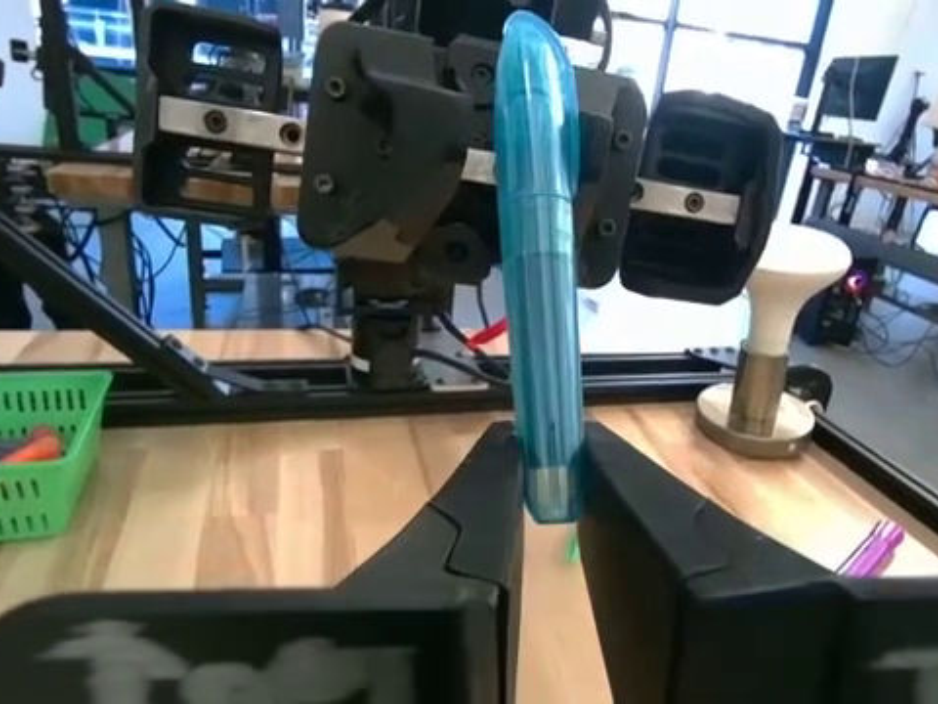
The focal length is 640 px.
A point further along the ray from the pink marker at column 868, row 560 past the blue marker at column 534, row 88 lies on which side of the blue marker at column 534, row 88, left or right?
Left
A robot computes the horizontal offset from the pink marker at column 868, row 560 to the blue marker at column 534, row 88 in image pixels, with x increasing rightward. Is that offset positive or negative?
Negative
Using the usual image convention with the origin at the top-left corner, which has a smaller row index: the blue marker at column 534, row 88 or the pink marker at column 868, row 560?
The blue marker
